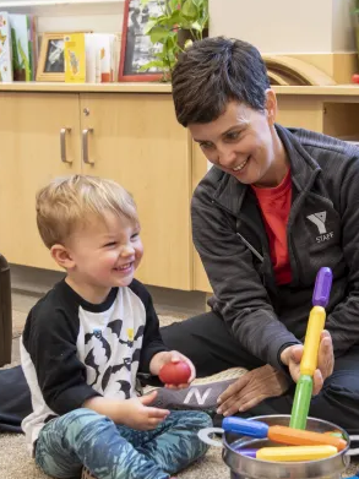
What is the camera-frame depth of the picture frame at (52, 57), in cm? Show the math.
Edge pixels: (50, 33), (50, 81)
Actual size across the line of sight: about 18.2 cm
Size in pixels = 81 - 33 = 48 px
Focal length: about 880 px
Depth = focal length * actual size / size in pixels = 880 * 18.2 / 48 = 333.7 cm
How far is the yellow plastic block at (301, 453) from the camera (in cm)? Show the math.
Edge pixels: (255, 454), (338, 452)
Actual size across the line of sight: about 12.4 cm
Size in pixels = sqrt((338 - 255)^2 + (454 - 452)^2) = 83 px
Depth = focal length * actual size / size in pixels = 880 * 12.4 / 83 = 131.5 cm
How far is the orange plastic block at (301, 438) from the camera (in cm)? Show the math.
Edge pixels: (266, 433), (346, 446)
Actual size across the line of sight: about 12.7 cm
Size in pixels = sqrt((346 - 266)^2 + (446 - 433)^2) = 81 px
Depth = focal length * actual size / size in pixels = 880 * 12.7 / 81 = 138.0 cm
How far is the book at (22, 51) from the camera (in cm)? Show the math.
Edge pixels: (21, 13), (26, 81)
Actual size across the line of sight: about 25.9 cm
Size in pixels = sqrt((26 - 21)^2 + (81 - 13)^2) = 68 px
Depth = focal length * actual size / size in pixels = 880 * 25.9 / 68 = 335.2 cm
